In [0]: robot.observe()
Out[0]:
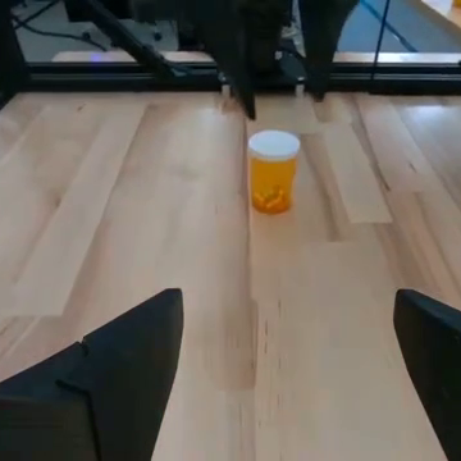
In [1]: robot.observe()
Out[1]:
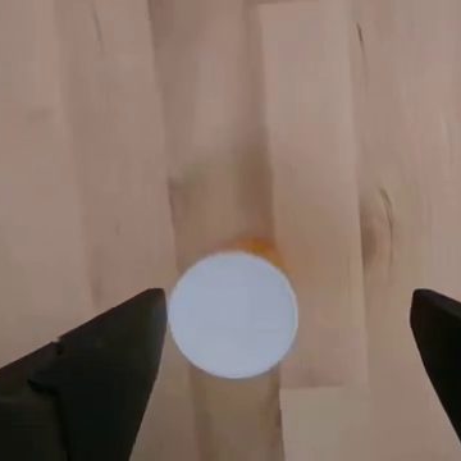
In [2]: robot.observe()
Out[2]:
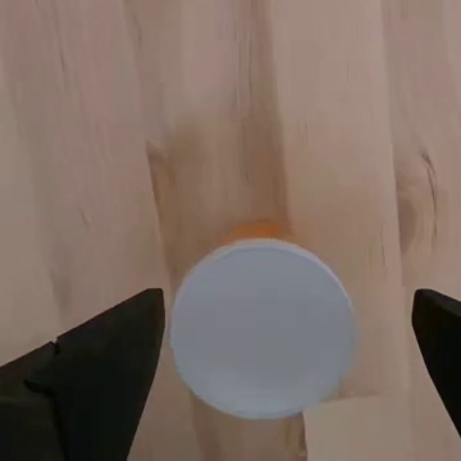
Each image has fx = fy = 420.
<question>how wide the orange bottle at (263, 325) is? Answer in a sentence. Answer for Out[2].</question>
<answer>It's about 4.4 centimetres across.</answer>
